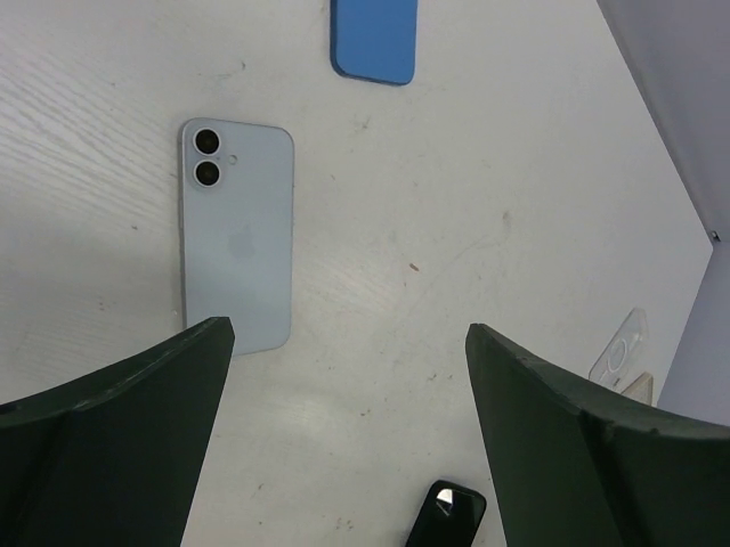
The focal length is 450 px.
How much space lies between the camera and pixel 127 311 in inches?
9.96

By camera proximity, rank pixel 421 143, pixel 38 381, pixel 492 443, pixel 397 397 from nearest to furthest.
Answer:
pixel 492 443 < pixel 38 381 < pixel 421 143 < pixel 397 397

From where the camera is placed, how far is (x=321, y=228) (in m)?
0.319

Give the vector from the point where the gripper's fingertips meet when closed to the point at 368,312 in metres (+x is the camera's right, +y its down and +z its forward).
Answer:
(0.010, 0.010, 0.211)

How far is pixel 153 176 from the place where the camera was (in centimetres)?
24.8

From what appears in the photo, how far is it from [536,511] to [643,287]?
0.712 metres

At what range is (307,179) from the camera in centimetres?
30.6

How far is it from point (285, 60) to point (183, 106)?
0.073 metres

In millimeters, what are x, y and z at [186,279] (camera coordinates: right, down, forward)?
(-105, 1, 267)

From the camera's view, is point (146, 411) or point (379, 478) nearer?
point (146, 411)

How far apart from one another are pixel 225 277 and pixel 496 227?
0.895 feet

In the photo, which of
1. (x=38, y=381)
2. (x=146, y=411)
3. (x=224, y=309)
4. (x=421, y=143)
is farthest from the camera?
(x=421, y=143)

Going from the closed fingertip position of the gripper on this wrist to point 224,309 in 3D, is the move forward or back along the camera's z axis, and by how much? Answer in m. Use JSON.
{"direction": "forward", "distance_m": 0.133}

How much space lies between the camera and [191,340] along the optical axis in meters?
0.119

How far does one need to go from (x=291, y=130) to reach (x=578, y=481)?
0.268 meters

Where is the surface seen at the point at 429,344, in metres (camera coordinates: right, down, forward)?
(0.061, 0.060, 0.411)

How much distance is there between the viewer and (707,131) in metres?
0.629

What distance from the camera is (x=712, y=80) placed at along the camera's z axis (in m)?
0.547

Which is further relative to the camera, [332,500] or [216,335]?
[332,500]

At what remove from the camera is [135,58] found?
232 mm

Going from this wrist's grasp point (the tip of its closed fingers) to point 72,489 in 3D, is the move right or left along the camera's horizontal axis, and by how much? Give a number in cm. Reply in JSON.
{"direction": "left", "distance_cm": 4.1}

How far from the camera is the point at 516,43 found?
0.405 m

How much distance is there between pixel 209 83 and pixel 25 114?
0.092 m

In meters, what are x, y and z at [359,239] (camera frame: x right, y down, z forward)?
(-0.002, -0.029, 0.341)

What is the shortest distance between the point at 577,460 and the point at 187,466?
0.093 meters

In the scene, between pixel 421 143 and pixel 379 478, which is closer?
pixel 421 143

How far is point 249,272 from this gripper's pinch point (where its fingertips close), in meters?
0.156
